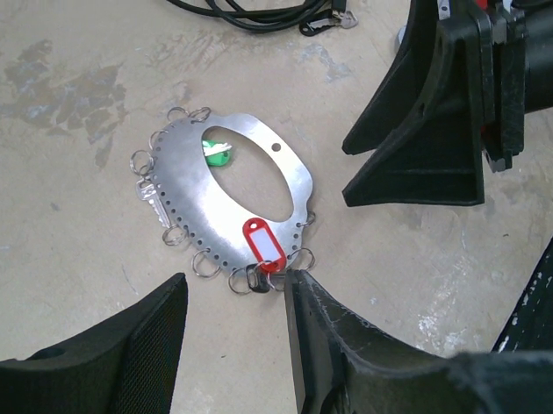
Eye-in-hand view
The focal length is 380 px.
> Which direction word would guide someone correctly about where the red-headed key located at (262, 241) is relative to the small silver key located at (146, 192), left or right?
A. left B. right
B.
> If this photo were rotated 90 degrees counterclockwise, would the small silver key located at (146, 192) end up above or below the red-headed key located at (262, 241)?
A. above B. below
B.
